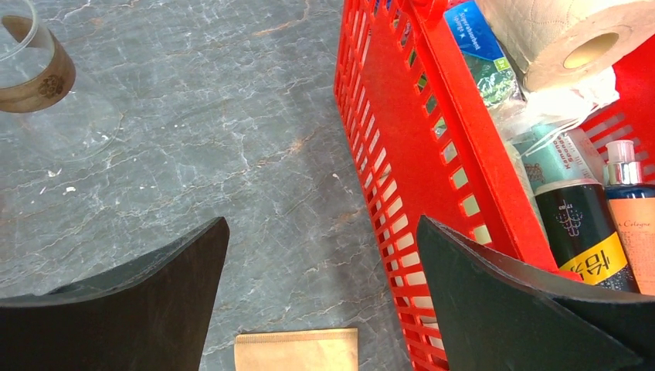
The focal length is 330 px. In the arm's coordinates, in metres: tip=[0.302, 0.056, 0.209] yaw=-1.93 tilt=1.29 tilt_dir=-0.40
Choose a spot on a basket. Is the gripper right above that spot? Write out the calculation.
Basket: pixel (435, 171)
Going straight down, the gripper lands at: (292, 281)
Offset right in the picture ≈ 0.068 m
Offset up in the picture ≈ 0.040 m
Picture right, in the arm's axes = (cos(yaw), sin(yaw)) = (cos(-1.93), sin(-1.93)) = (-0.352, -0.936)
Picture up, in the arm's axes = (-sin(yaw), cos(yaw)) = (0.936, -0.352)
Move = offset right * picture right + offset up * picture up = 0.068 * (-0.352, -0.936) + 0.040 * (0.936, -0.352) = (0.014, -0.078) m
Goal = tip + move = (0.302, 0.056) + (0.014, -0.078) = (0.316, -0.022) m
Distance to move = sqrt(0.014^2 + (-0.078)^2) = 0.079 m
Lined up (within 0.02 m)? 0.079 >= 0.02, so no
